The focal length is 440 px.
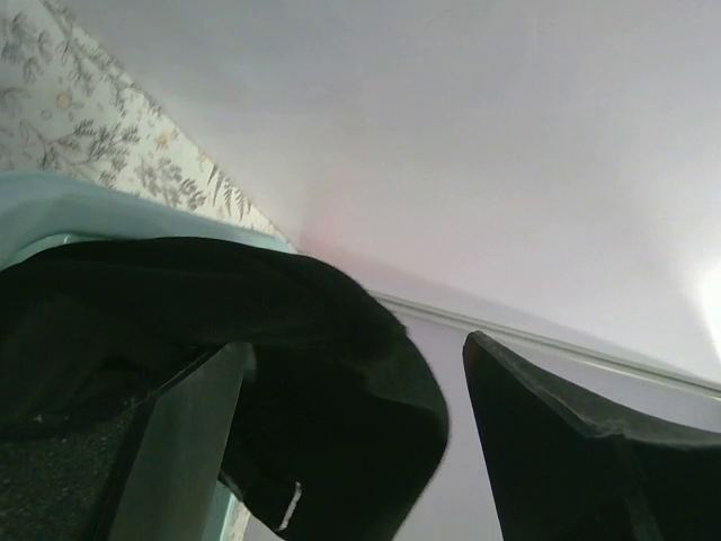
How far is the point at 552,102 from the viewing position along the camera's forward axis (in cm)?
19.7

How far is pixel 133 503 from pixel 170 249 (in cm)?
7.5

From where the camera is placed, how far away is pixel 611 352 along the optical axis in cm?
88.9

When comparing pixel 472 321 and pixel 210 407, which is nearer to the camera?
pixel 210 407

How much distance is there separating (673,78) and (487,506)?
0.956 meters

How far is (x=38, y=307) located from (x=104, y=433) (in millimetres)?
104

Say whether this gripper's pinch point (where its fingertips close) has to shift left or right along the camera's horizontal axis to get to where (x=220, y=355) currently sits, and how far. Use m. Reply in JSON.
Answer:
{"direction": "left", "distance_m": 0.036}

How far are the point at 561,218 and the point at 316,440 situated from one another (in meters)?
0.234

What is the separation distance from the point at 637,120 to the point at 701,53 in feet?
0.139

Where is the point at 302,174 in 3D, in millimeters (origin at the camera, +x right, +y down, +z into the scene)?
(-55, -92, 392)

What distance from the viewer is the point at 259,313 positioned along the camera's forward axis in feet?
0.430

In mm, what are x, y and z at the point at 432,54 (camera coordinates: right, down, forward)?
(30, -98, 191)

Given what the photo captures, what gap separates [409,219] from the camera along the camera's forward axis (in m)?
0.427

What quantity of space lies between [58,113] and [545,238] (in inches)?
13.91

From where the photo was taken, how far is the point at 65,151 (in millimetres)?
261

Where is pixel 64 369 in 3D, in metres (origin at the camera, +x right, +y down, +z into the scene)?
(-0.115, 0.035, 0.167)

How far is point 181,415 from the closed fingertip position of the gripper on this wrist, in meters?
0.066

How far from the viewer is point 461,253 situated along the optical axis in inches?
19.17

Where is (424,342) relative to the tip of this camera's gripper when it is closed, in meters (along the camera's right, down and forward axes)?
(0.144, 0.132, 0.867)

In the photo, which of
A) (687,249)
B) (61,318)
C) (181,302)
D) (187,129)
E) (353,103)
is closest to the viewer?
(181,302)

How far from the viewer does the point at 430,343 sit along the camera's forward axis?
1.014 metres

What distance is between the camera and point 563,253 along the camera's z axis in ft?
1.262

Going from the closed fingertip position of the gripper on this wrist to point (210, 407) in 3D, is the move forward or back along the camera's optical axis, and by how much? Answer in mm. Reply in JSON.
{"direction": "back", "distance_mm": 37}

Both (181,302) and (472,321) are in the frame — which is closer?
(181,302)

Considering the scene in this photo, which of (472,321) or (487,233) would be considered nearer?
(487,233)

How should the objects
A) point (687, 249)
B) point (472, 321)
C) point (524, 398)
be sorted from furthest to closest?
point (472, 321) → point (687, 249) → point (524, 398)

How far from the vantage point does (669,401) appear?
3.041 feet
